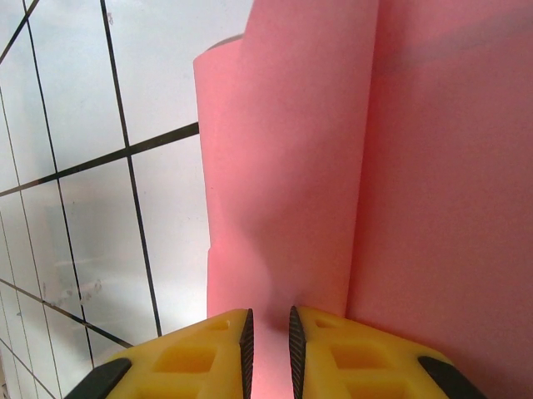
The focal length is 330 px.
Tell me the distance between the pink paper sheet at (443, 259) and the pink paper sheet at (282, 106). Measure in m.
0.051m
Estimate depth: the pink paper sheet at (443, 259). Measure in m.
0.067m
